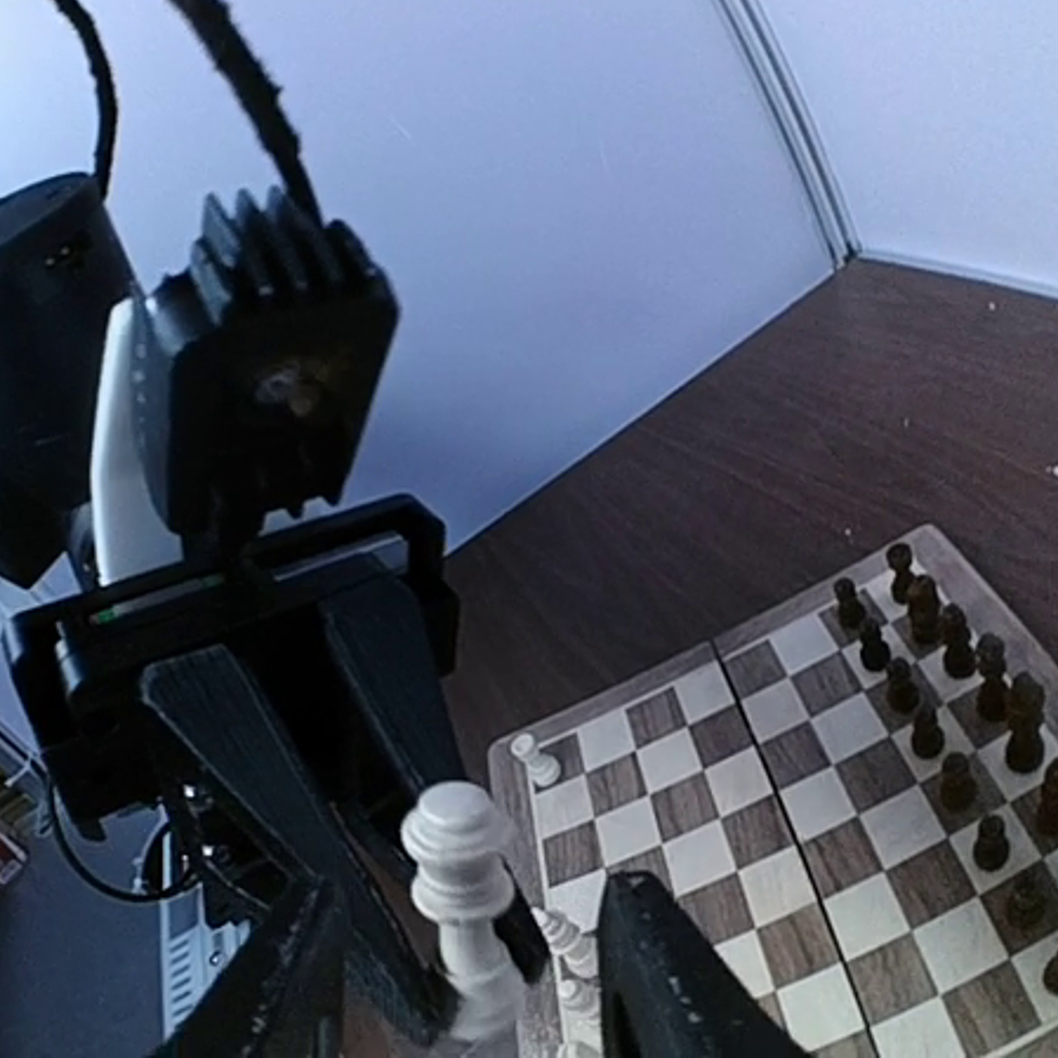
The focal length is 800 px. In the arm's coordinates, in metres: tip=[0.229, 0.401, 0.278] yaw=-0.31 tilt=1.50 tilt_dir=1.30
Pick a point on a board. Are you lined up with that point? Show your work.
Board: at (837, 891)
Going straight down, the gripper lands: below the image
Error right in the image ≈ 0.039 m
Error up in the image ≈ 0.108 m
Image right, in the arm's axes = (cos(yaw), sin(yaw)) = (cos(-0.31), sin(-0.31)) = (0.952, -0.305)
Image up, in the arm's axes = (-sin(yaw), cos(yaw)) = (0.305, 0.952)
Move = error right * image right + error up * image up = 0.039 * (0.952, -0.305) + 0.108 * (0.305, 0.952) = (0.070, 0.091) m
Goal = tip + move = (0.229, 0.401) + (0.070, 0.091) = (0.299, 0.492) m
Length of the move = sqrt(0.070^2 + 0.091^2) = 0.115 m
Lined up (within 0.02 m)? 0.115 >= 0.02, so no
